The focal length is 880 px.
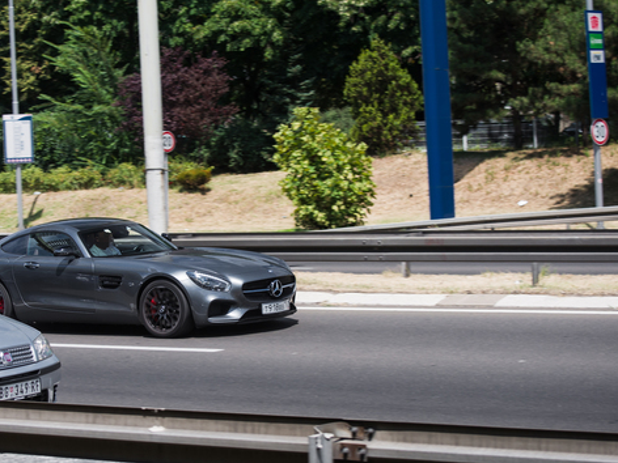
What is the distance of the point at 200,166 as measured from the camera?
1387 inches

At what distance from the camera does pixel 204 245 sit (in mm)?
15117

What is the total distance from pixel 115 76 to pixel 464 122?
1534cm

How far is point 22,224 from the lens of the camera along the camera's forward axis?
1190 inches

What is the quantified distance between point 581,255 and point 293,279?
438 centimetres

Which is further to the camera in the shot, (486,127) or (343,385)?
(486,127)

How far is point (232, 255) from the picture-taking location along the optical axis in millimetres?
10412

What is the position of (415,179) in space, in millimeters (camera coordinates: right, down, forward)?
(3857, -1872, 31828)

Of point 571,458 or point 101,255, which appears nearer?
point 571,458

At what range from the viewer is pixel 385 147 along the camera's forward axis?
112 feet

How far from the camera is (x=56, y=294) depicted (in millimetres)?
10329

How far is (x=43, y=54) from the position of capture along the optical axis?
44.3m

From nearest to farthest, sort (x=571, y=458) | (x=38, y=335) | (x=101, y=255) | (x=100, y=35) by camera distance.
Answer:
(x=571, y=458) < (x=38, y=335) < (x=101, y=255) < (x=100, y=35)

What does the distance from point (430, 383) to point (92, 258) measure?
453 cm

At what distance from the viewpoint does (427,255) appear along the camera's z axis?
1314 cm

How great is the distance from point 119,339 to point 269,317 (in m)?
1.79

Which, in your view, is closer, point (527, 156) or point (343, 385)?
point (343, 385)

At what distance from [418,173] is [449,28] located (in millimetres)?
5561

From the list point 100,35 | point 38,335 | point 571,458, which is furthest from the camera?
point 100,35

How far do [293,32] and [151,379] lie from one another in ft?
106

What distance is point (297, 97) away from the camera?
39092 millimetres

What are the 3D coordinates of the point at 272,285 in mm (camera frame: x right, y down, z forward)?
(-411, 618, 9954)

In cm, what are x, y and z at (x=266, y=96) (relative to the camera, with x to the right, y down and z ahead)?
(-197, -626, 4035)
